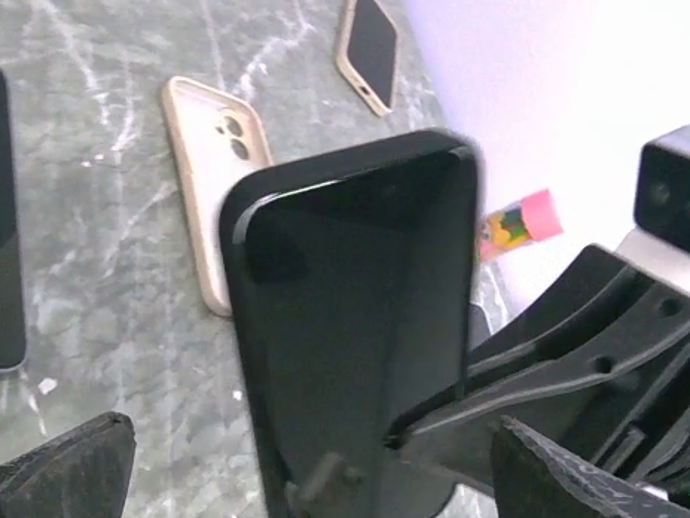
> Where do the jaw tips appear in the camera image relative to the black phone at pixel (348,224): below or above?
below
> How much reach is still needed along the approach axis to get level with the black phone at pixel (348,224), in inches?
1.7 inches
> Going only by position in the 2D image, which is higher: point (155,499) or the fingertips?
the fingertips
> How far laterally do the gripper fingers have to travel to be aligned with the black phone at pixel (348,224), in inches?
0.3 inches right
